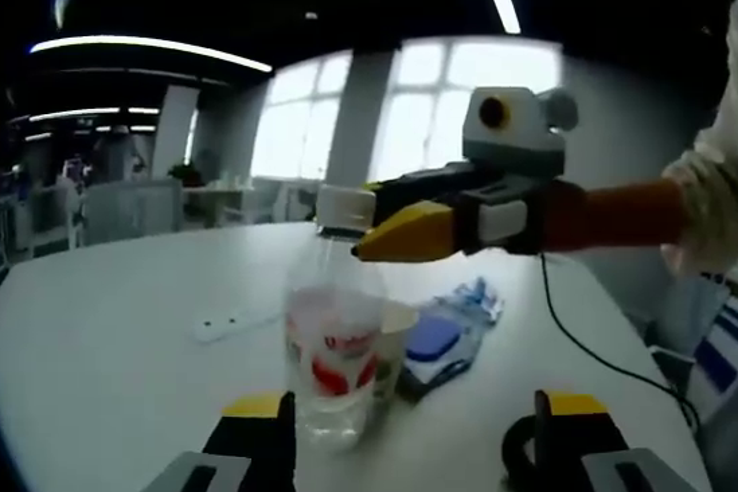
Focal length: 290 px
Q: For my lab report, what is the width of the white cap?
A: The true width of the white cap is 20 millimetres.
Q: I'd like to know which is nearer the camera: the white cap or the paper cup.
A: In this photo, of the white cap and the paper cup, the one closer to the camera is the white cap.
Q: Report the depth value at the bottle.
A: From where the picture was taken, the bottle is about 140 millimetres away.
